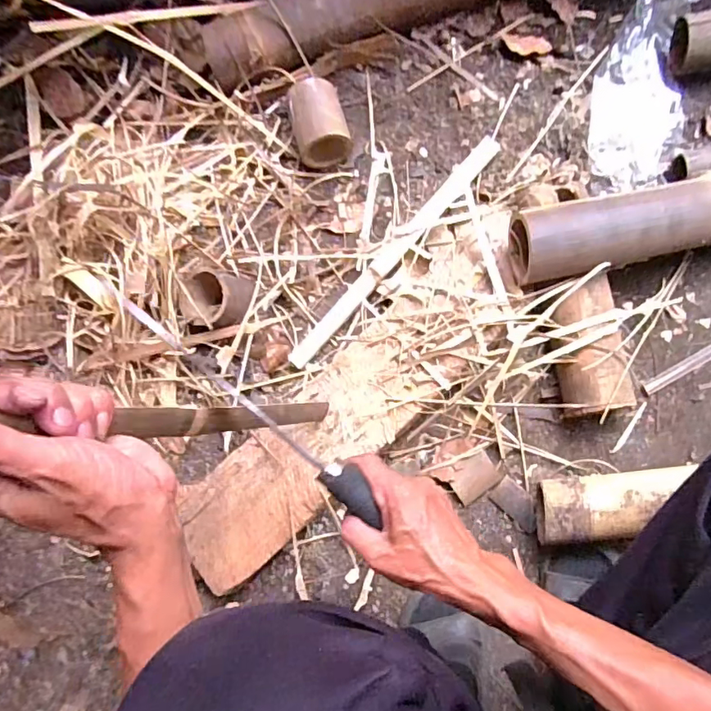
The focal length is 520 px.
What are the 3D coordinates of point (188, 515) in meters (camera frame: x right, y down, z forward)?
(-0.191, 0.193, 0.624)

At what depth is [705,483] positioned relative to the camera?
0.367 metres

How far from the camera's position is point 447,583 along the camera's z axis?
13.53 inches

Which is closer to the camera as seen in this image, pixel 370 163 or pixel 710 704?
pixel 710 704

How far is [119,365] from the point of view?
70.5cm

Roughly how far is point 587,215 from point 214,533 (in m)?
0.555

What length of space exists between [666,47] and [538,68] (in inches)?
6.62

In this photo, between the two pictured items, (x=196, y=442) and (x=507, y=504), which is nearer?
(x=507, y=504)

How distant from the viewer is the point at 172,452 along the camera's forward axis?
2.283 feet

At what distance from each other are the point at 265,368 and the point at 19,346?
1.088 ft

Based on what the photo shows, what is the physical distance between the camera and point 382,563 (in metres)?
0.364

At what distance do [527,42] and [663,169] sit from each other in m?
0.256

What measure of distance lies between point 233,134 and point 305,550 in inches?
22.03

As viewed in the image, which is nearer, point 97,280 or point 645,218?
point 645,218

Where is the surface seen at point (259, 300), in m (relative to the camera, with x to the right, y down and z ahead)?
(-0.118, -0.064, 0.710)

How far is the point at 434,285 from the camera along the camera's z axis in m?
0.640

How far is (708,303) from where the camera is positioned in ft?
2.067

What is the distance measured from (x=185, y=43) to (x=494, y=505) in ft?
2.556

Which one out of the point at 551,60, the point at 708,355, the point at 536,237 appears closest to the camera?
the point at 536,237

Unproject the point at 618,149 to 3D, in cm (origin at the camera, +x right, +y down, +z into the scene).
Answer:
(34.9, -26.6, 67.5)

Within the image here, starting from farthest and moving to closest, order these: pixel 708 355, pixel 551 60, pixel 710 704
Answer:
1. pixel 551 60
2. pixel 708 355
3. pixel 710 704

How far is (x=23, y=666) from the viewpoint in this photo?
2.234 feet

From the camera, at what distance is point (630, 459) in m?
0.600
